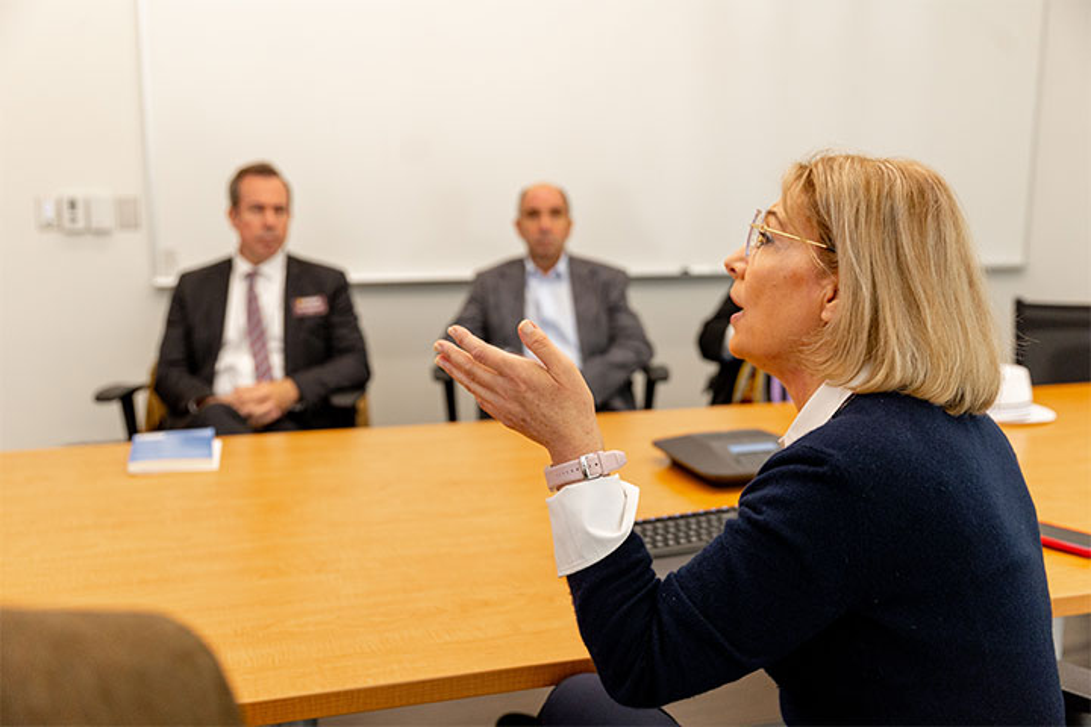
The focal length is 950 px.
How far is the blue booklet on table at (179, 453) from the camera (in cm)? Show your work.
Edges: (129, 452), (221, 449)
Physical size ≈ 19.8 cm
Size in pixels = √((221 - 129)² + (452 - 449)²) = 92 px
Depth = focal length · physical size / size in pixels = 950 · 19.8 / 92 = 204.5 cm
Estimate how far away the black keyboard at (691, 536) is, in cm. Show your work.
Edges: (634, 530), (735, 514)
Physical size ≈ 17.3 cm
Size in pixels = √((735 - 634)² + (530 - 514)²) = 102 px
Depth = focal length · physical size / size in pixels = 950 · 17.3 / 102 = 161.1 cm
